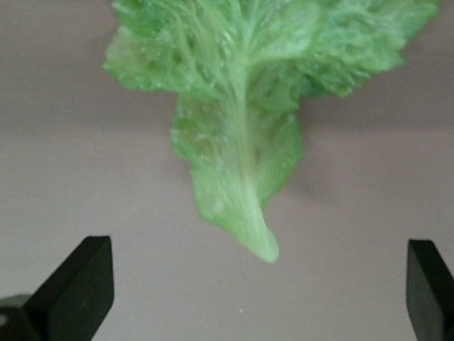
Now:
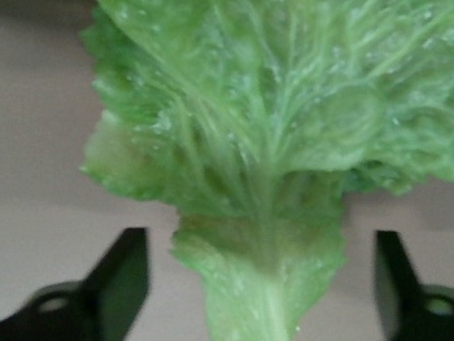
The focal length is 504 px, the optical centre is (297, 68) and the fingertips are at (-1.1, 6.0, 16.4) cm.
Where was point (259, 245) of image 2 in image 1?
[236, 126]
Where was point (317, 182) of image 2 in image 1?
[280, 82]
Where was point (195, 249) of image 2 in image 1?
[187, 134]
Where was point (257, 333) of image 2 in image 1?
[235, 200]
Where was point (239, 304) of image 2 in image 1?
[220, 178]
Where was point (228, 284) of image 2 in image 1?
[212, 162]
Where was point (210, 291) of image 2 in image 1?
[198, 172]
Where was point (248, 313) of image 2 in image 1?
[228, 184]
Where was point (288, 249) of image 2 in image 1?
[258, 135]
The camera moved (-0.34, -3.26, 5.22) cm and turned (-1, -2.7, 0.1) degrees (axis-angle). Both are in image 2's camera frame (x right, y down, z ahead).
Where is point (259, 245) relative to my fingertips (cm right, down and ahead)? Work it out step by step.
In image 1: (236, 126)
Lens distortion: small
Without the rotation = (236, 126) rotated by (1, 2.7, -0.1) degrees = (260, 117)
Shift in y = 117 − 245 = -128 px
Pixels from centre = 117 − 68 = 49 px
Depth = (focal length × move down − pixels from centre × move ahead) ÷ shift = (504 × (-3.26) − 49 × 5.22) ÷ (-128) = (-1643.04 − 255.78) ÷ (-128) = -1898.82 ÷ (-128) = 14.8 cm
Right of the camera = (x − centre x) × depth ÷ focal length = (259 − 297) × 14.8 ÷ 504 = -1.1 cm
Down from the camera = (y − centre y) × depth ÷ focal length = (245 − 68) × 14.8 ÷ 504 = 5.2 cm
From the fingertips = (right, down, depth) − fingertips = (-1.1, 5.2, 14.8) − (-1.1, 6.0, 16.4) = (0.0, -0.8, -1.6) cm
Between the fingers? yes
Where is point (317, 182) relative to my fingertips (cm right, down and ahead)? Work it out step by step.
In image 1: (280, 82)
Lens distortion: small
Without the rotation = (280, 82) rotated by (1, 2.7, -0.1) degrees = (304, 73)
Shift in y = 73 − 182 = -109 px
Pixels from centre = 73 − 68 = 5 px
Depth = (focal length × move down − pixels from centre × move ahead) ÷ shift = (504 × (-3.26) − 5 × 5.22) ÷ (-109) = (-1643.04 − 26.1) ÷ (-109) = -1669.14 ÷ (-109) = 15.3 cm
Right of the camera = (x − centre x) × depth ÷ focal length = (317 − 297) × 15.3 ÷ 504 = 0.6 cm
Down from the camera = (y − centre y) × depth ÷ focal length = (182 − 68) × 15.3 ÷ 504 = 3.5 cm
From the fingertips = (right, down, depth) − fingertips = (0.6, 3.5, 15.3) − (-1.1, 6.0, 16.4) = (1.7, -2.5, -1.1) cm
Between the fingers? no
